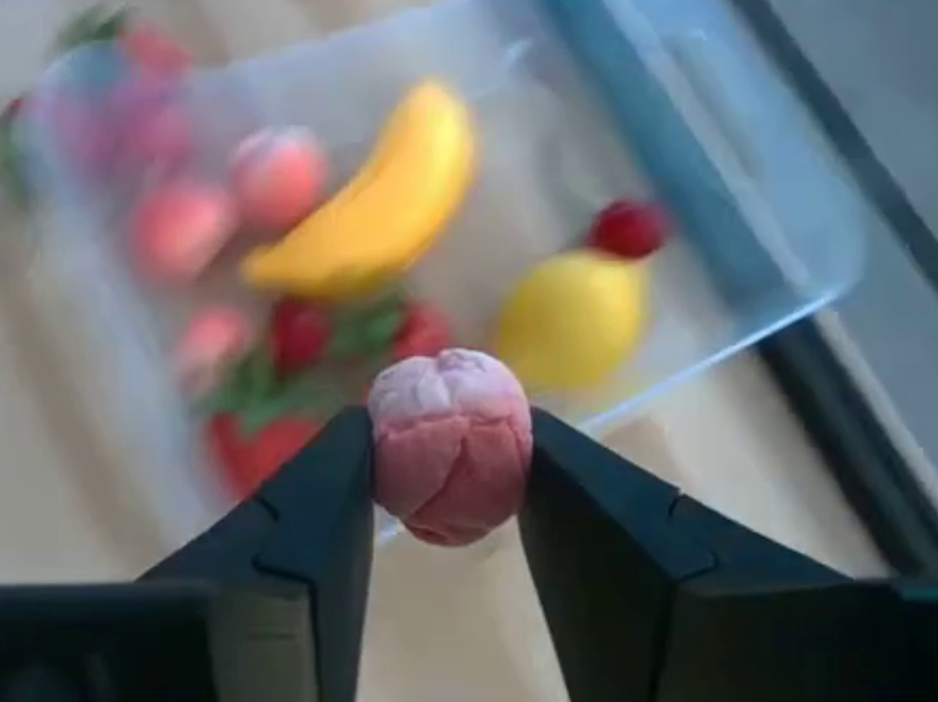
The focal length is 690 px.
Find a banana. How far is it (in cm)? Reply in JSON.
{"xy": [361, 238], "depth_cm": 22.0}
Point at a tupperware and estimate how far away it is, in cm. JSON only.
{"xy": [597, 54], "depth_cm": 25.6}
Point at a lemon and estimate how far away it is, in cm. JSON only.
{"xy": [574, 312], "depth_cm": 21.6}
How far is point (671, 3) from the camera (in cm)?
21.7
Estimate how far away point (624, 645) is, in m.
0.069
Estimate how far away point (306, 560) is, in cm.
6.0
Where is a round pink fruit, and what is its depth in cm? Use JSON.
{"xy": [281, 158], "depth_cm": 22.1}
